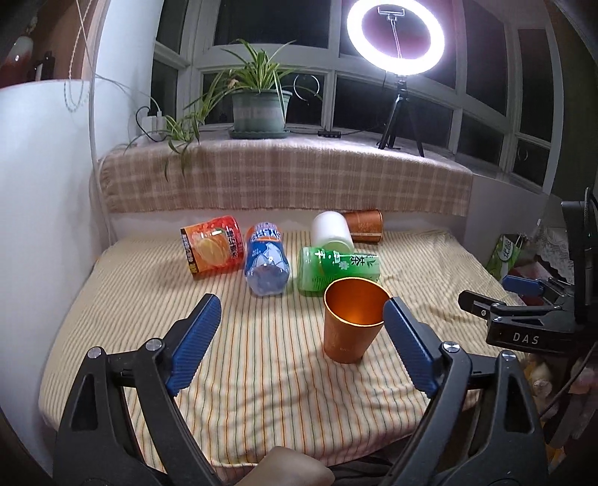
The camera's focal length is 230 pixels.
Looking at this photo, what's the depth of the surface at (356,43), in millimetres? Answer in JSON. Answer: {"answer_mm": 405}
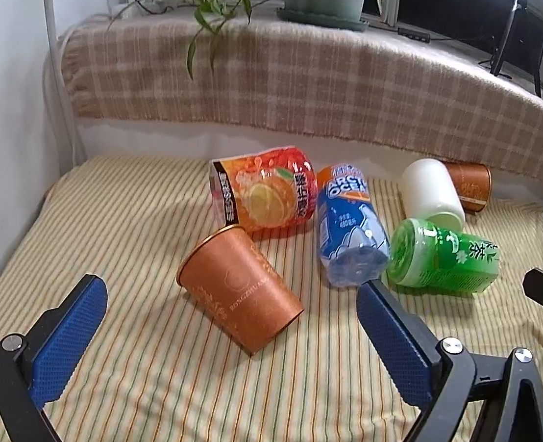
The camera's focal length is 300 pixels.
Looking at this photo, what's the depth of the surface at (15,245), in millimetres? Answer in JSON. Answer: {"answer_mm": 301}
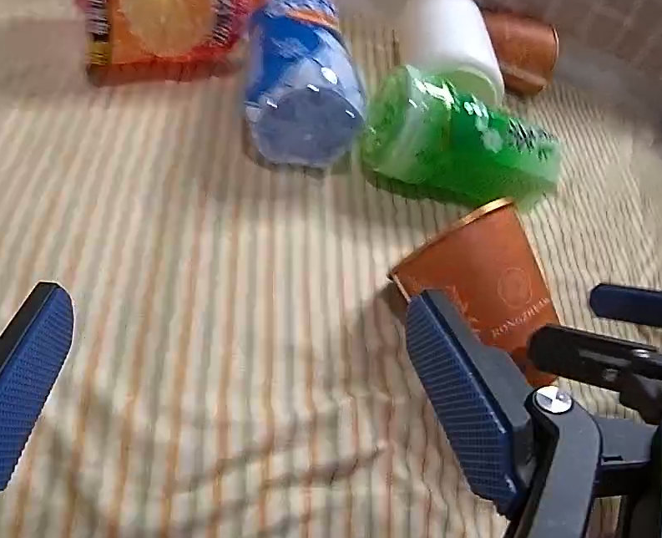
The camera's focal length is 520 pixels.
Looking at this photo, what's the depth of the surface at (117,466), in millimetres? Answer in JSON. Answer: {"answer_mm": 173}
